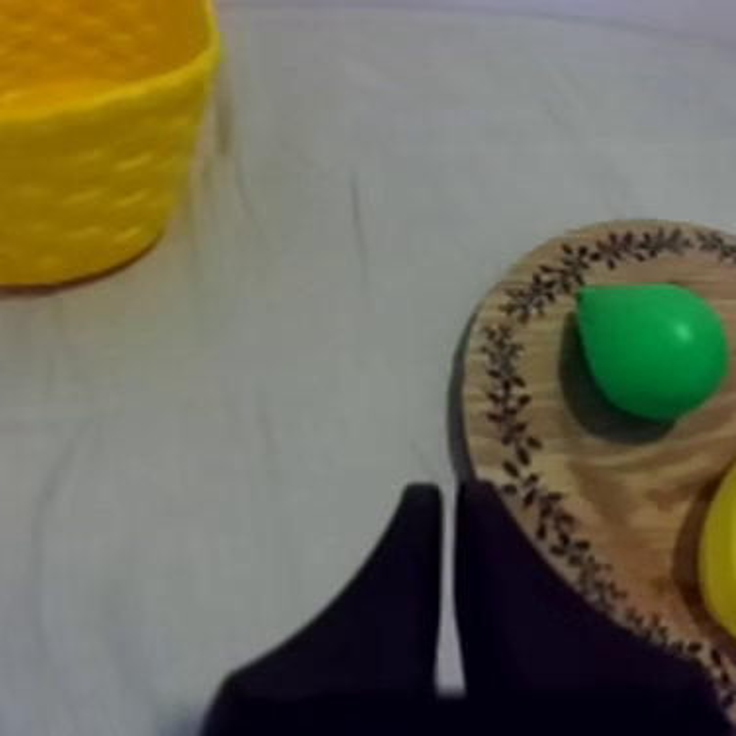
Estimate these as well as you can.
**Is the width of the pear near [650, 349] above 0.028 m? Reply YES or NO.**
YES

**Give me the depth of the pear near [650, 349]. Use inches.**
13.3

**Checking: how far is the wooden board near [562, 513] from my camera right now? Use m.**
0.327

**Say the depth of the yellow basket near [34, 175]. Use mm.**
291

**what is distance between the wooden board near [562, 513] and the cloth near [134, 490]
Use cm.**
18.8

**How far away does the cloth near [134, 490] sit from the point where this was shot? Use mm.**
308

